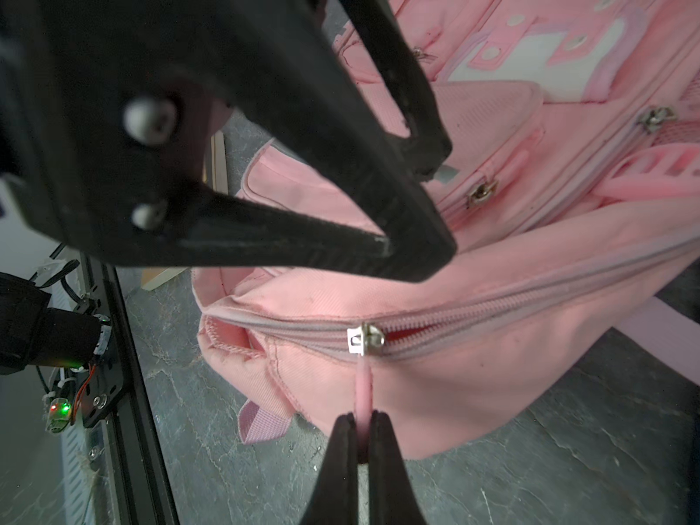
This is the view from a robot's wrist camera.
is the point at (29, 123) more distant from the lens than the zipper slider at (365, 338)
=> Nope
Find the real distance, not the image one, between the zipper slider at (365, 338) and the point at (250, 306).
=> Around 57 mm
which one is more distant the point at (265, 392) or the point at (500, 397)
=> The point at (265, 392)
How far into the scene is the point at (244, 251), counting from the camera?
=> Around 68 mm
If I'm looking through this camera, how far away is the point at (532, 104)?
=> Around 154 mm
